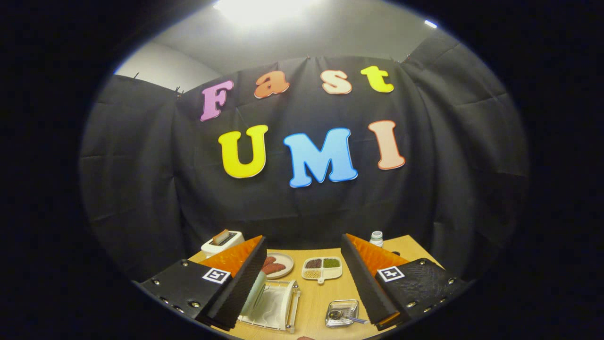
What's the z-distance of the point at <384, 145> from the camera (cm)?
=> 69.3
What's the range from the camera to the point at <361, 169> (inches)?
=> 28.2
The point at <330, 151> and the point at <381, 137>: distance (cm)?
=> 27.8
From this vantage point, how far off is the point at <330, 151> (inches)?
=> 28.3
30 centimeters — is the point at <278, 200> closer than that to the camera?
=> no
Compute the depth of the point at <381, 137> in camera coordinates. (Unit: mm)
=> 691
